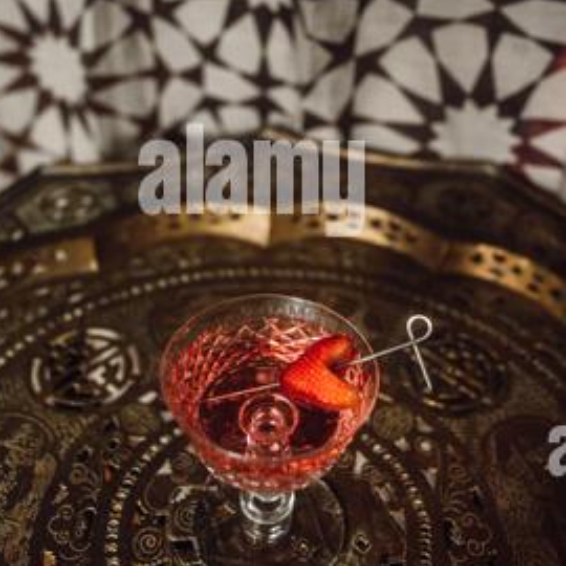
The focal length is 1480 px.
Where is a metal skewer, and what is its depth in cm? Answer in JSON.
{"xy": [359, 361], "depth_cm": 63.6}
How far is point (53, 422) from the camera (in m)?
0.69
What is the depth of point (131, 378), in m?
0.71
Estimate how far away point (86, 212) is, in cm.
79.5
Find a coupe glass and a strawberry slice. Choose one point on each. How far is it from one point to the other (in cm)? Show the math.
Coupe glass: at (263, 439), depth ≈ 64.7 cm
Strawberry slice: at (321, 376), depth ≈ 63.2 cm
Offset in the image plane ≈ 3.8 cm
Depth offset = 64.7 - 63.2 = 1.5 cm
Straight-line distance = √(offset in the image plane² + depth offset²) = √(3.8² + 1.5²) = 4.1 cm
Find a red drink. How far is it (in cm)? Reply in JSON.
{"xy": [256, 405], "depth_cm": 66.3}
